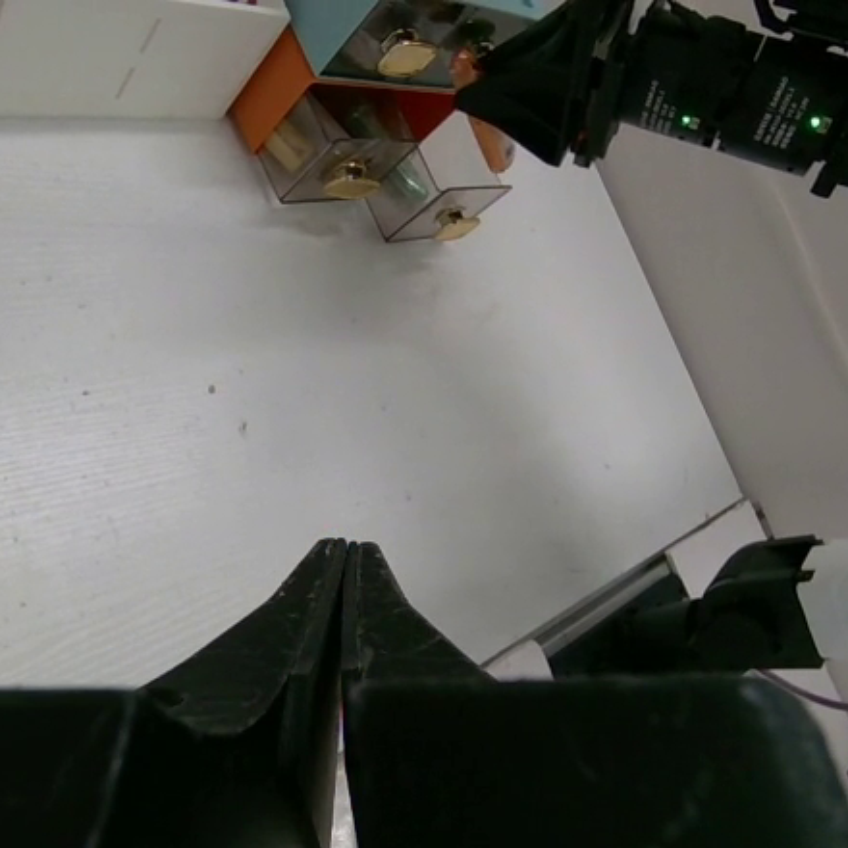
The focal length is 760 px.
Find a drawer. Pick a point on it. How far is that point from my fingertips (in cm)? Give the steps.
Where the fingertips would meet: pixel (341, 555), depth ≈ 14.9 cm
Drawer: pixel (436, 197), depth ≈ 50.6 cm
Ahead = object depth − fingertip depth = 50.6 − 14.9 = 35.7 cm
Right of the fingertips ≈ 5.0 cm
Down from the fingertips ≈ -20.2 cm
Total distance = √(ahead² + right² + down²) = √(35.7² + 5.0² + (-20.2)²) = 41.3 cm
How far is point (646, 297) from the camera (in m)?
0.79
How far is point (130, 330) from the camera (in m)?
0.40
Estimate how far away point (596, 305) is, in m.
0.72
